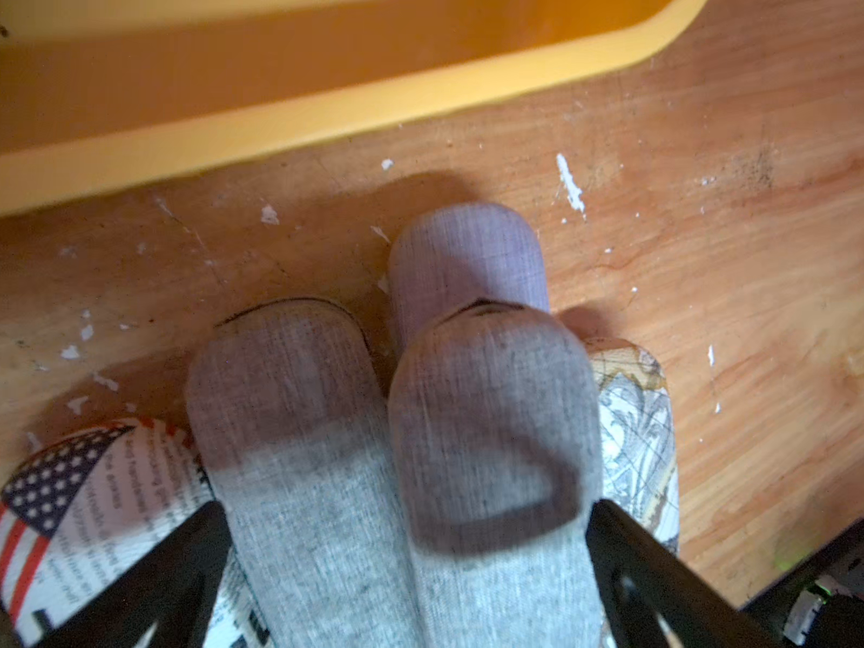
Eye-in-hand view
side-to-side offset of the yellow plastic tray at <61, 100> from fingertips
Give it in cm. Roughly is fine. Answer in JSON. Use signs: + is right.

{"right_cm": -11}

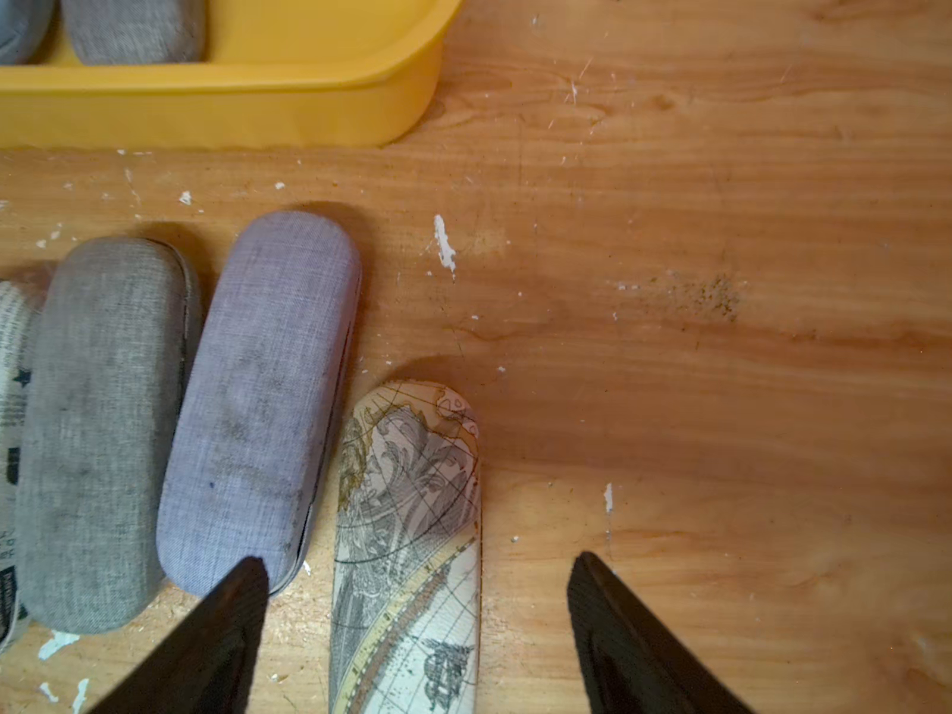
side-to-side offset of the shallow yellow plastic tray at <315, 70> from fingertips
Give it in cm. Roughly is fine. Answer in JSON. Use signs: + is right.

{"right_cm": -4}

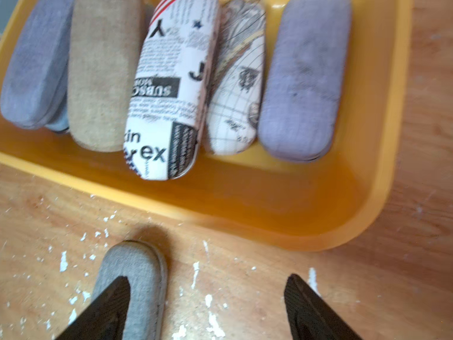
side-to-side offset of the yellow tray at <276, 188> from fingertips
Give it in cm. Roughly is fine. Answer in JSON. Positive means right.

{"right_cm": 6}

